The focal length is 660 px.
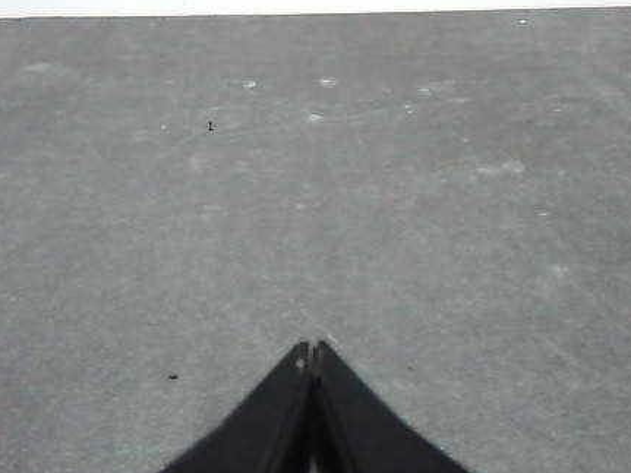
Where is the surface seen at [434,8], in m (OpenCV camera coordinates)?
(0.126, -0.243, 0.707)

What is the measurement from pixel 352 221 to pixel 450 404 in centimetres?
13.7

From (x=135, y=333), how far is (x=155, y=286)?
0.03 metres

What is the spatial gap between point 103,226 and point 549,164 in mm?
280

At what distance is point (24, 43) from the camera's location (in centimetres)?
62.9

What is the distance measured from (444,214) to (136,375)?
195mm

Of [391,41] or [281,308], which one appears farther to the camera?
[391,41]

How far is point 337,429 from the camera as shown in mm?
95

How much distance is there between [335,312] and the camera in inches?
12.39

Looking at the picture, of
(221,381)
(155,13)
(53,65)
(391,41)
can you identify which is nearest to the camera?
(221,381)

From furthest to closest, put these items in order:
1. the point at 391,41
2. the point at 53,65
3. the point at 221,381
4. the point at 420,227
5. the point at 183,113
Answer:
the point at 391,41, the point at 53,65, the point at 183,113, the point at 420,227, the point at 221,381

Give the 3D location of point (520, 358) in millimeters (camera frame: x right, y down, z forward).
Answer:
(89, 53, 291)

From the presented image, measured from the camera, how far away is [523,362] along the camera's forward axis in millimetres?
289

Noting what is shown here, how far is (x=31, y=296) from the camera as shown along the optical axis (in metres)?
0.33

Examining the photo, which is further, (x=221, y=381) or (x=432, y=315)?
(x=432, y=315)

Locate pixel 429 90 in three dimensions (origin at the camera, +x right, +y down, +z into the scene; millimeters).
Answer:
(92, -118, 533)

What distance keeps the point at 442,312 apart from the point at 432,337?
19 millimetres

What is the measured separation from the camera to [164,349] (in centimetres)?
29.5

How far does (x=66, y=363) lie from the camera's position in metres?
0.29

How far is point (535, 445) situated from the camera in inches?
10.01

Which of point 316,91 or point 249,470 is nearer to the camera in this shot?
point 249,470

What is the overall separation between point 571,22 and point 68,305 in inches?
22.50

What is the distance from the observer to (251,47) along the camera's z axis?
0.62 meters
